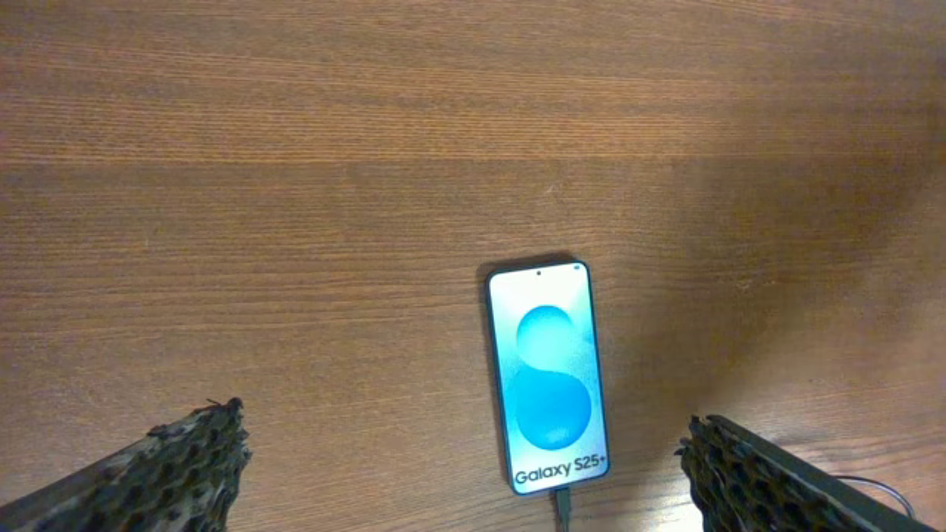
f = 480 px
**how far forward along the tool axis is the phone located at (540, 303) relative to the finger tips
Answer in a sentence.**
Projected onto the approach axis, the distance from the fingertips to the phone located at (540, 303) comes to 215 millimetres.

**Estimate how far the phone located at (540, 303) sits to the left or right of the gripper tips. Answer in a sentence.**
With respect to the gripper tips, the lateral displacement of the phone located at (540, 303) is 46 millimetres to the right.

